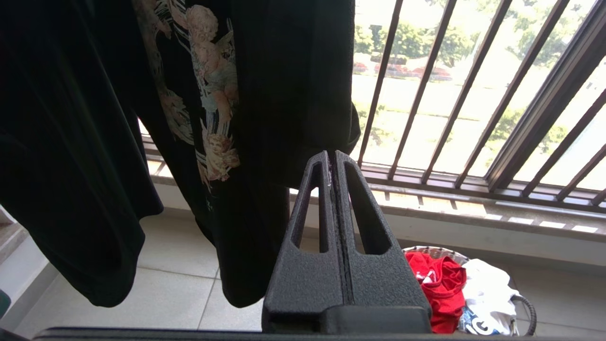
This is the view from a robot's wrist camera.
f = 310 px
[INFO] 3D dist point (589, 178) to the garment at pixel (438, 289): 82.5 centimetres
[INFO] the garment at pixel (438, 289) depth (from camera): 76.2 centimetres
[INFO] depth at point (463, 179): 110.0 centimetres
